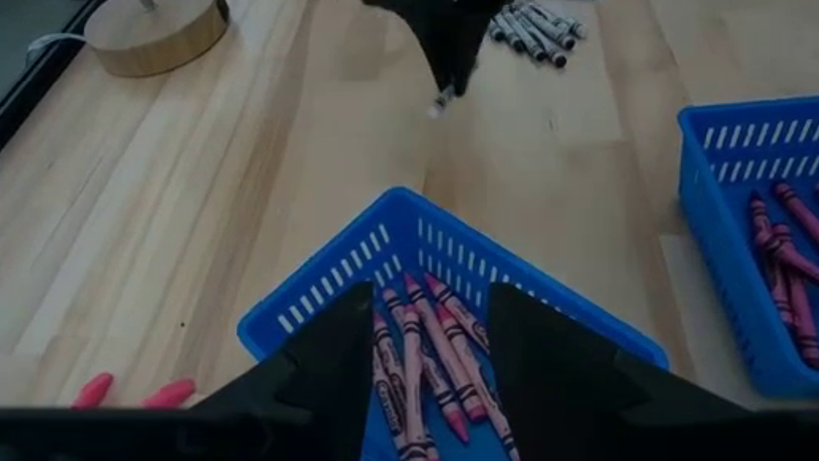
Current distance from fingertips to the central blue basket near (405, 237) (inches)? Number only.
7.1

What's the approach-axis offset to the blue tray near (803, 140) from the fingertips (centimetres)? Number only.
18.4

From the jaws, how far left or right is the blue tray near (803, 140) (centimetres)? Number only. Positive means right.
21.7

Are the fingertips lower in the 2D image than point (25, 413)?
no

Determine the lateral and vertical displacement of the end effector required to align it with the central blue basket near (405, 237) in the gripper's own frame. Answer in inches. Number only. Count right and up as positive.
[-0.1, -2.1]

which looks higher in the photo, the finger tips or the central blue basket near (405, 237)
the central blue basket near (405, 237)

